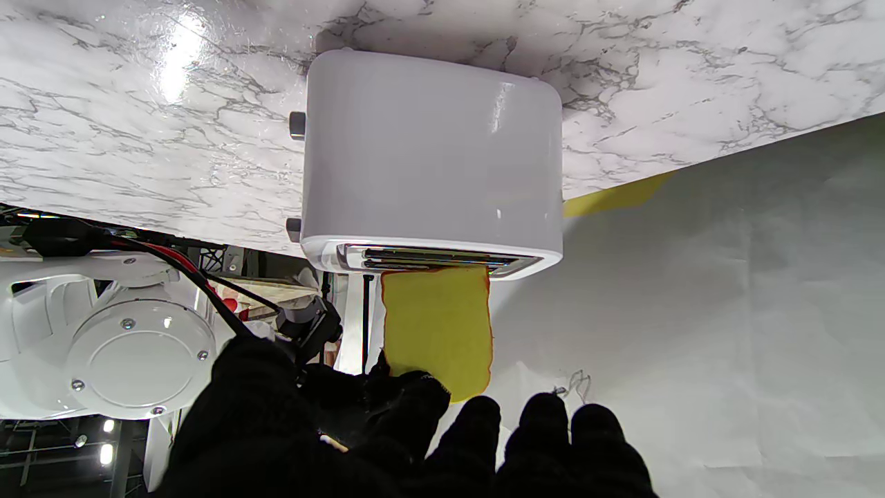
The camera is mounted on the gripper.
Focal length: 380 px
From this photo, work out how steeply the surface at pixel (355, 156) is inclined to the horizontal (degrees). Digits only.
86
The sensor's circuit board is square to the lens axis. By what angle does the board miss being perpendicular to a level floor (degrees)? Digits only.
15
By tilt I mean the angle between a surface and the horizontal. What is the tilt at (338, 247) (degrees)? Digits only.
2
